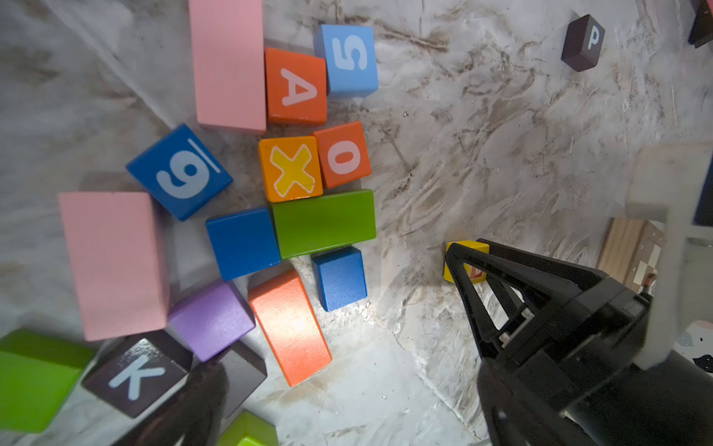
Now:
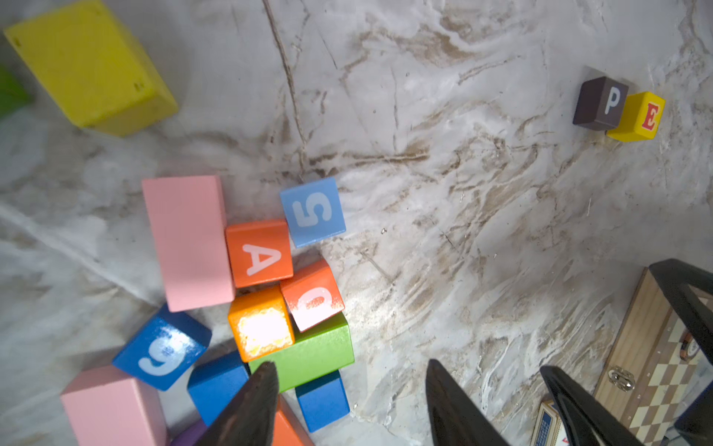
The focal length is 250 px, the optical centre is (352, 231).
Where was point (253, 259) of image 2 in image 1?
[289, 88]
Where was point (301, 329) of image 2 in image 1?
[328, 184]
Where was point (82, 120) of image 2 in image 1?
out of view
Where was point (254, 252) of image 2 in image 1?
[292, 81]
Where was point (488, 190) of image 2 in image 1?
[494, 101]
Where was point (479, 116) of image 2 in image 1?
[490, 25]
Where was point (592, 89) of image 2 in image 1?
[577, 26]
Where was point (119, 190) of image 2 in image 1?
out of view
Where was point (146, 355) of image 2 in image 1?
[166, 168]
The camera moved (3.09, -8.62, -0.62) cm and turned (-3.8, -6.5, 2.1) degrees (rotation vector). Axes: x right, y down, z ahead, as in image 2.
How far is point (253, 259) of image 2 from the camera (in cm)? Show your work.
Same point in image 1: (289, 88)
Lens distortion: small, but non-square pixels can throw off triangulation
Depth: about 12.8 cm
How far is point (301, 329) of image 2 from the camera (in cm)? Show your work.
Same point in image 1: (328, 184)
Lens distortion: small
Without the rotation = (328, 184) rotated by (3.8, 6.5, -2.1) degrees = (354, 167)
Shift in y = 167 - 329 = -162 px
Pixels from centre = 167 - 231 = -64 px
Depth = (focal length * move down - pixels from centre * move ahead) / shift = (250 * (-8.62) - (-64) * (-0.62)) / (-162) = (-2155 - 39.68) / (-162) = -2194.68 / (-162) = 13.5 cm
